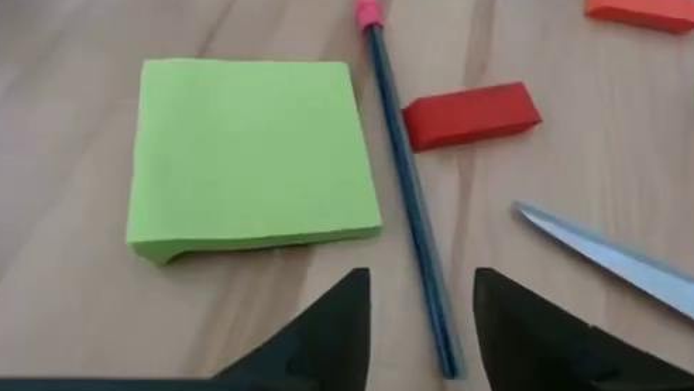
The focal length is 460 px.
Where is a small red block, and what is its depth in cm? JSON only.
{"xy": [471, 115], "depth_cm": 17.1}
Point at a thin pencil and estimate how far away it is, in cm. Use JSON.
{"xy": [408, 192], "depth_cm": 15.7}
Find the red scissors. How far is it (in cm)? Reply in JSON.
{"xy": [658, 290], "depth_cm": 14.0}
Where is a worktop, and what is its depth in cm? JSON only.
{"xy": [51, 35], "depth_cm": 19.6}
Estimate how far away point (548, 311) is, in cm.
8.0
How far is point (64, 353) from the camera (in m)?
0.13
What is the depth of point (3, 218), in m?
0.15
